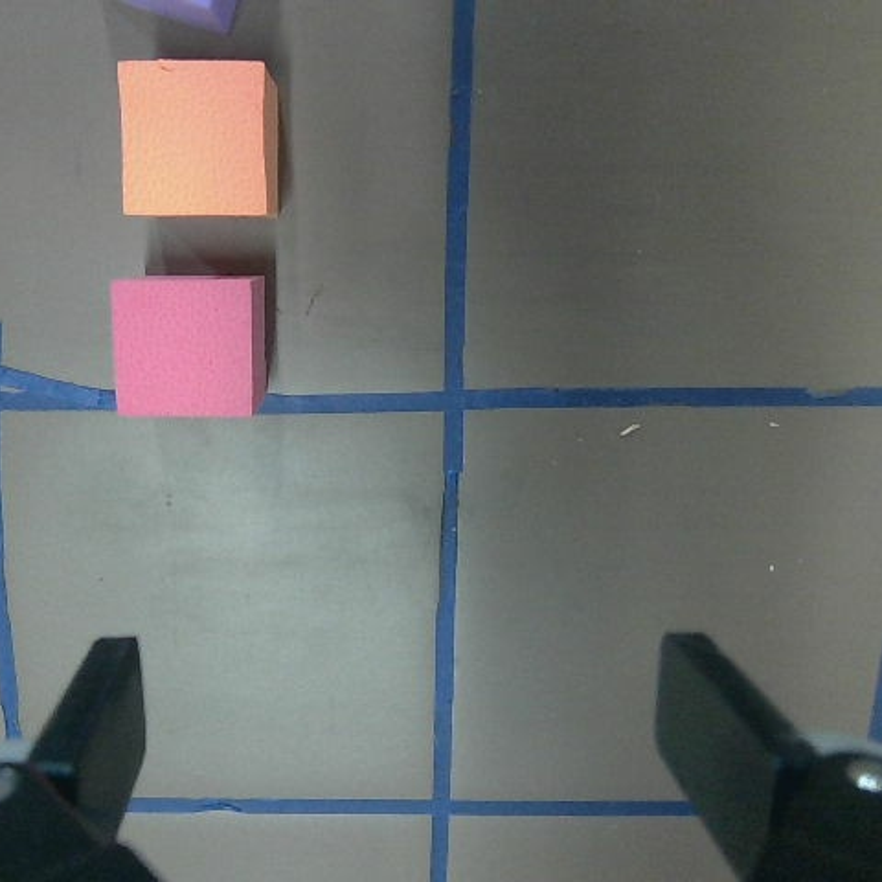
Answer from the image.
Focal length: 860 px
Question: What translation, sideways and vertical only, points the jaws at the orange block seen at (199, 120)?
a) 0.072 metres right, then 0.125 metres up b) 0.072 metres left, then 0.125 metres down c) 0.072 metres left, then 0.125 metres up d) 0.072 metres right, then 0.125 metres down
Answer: c

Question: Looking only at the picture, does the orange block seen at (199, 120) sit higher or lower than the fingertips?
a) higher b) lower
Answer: a

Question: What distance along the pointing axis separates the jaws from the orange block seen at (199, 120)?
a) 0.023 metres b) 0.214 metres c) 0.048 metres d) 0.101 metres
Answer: b

